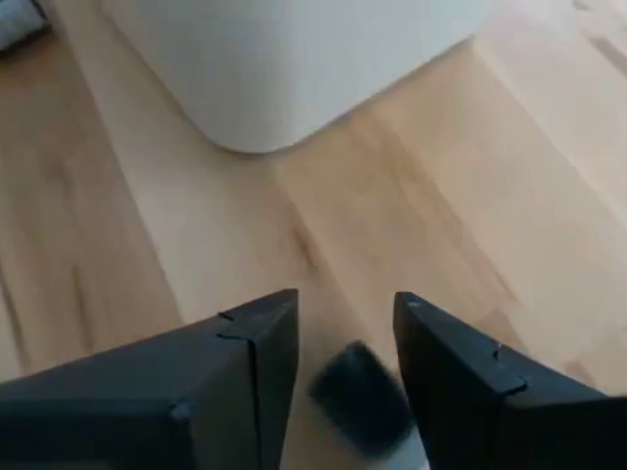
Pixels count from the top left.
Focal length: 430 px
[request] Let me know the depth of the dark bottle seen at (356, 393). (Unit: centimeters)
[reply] 11.0 cm
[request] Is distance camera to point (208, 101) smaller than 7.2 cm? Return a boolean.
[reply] false
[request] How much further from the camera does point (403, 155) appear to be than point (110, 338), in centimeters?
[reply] 2.6 cm
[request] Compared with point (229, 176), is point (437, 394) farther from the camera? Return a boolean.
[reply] false
